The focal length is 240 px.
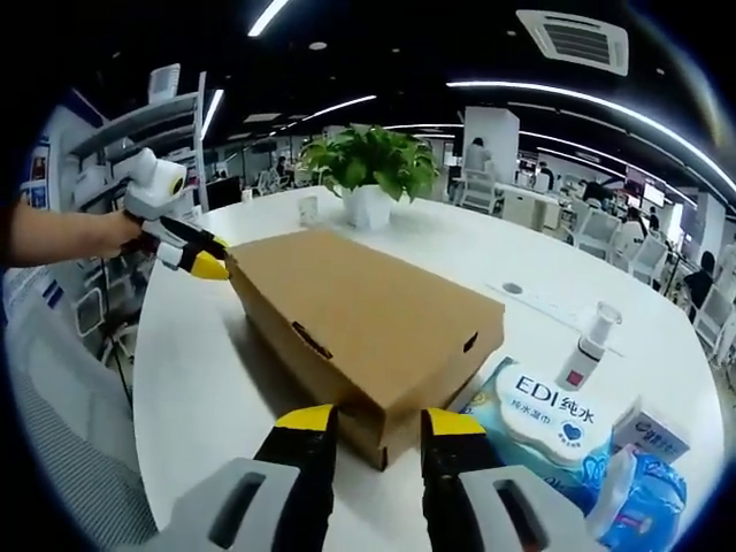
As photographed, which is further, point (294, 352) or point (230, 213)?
point (230, 213)

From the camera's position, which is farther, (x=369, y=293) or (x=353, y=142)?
(x=353, y=142)

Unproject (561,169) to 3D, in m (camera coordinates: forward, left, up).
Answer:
(4.196, -4.532, 3.138)

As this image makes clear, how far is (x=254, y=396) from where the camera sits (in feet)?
0.683

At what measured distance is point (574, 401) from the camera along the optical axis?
0.127 metres

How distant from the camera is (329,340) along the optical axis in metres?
0.126

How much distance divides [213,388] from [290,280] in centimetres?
16.1

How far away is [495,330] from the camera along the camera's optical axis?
167 millimetres

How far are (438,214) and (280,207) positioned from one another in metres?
0.707

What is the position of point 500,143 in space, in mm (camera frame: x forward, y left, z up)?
(3910, -2532, 3193)

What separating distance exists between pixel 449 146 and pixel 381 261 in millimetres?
6223

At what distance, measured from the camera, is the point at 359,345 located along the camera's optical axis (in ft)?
0.409

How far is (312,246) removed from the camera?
258 mm

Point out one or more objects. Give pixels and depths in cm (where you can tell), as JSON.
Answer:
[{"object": "white pump bottle", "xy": [587, 340], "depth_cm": 15.1}, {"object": "small white carton", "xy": [653, 435]}]

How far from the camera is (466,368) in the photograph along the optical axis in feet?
0.486

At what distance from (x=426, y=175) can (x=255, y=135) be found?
678.4 cm

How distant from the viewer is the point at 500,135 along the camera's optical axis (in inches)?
150.39
